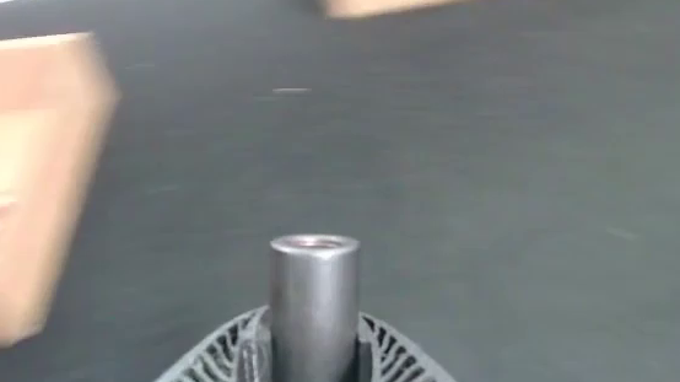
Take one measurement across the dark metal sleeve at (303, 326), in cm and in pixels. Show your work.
Real size: about 2.0 cm
Edges: (270, 326), (357, 326)
Apparent size = 357 - 270 = 87 px
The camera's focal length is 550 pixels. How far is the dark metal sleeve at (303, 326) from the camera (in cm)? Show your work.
Depth = focal length * real size / apparent size = 550 * 2.0 / 87 = 12.6 cm
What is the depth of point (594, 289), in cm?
22.7
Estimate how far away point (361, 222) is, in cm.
26.1
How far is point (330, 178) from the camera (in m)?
0.281
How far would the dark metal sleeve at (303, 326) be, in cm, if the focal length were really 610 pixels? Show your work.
Depth = focal length * real size / apparent size = 610 * 2.0 / 87 = 14.0 cm
